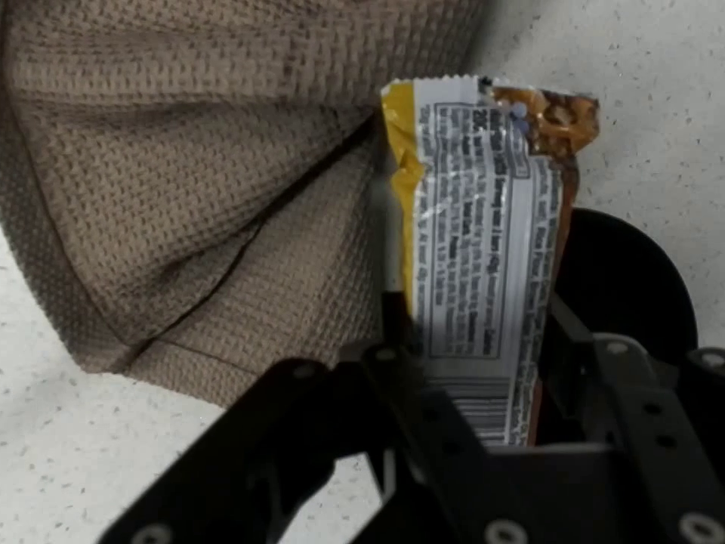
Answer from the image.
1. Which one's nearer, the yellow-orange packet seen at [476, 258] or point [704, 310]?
The yellow-orange packet seen at [476, 258].
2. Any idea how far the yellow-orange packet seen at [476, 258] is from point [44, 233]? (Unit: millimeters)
170 millimeters.
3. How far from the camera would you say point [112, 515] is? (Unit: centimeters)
24.4 centimeters.
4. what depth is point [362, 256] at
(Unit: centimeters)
22.3 centimeters.
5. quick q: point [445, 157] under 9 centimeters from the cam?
Nope.
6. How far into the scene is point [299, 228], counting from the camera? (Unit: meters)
0.226 meters.
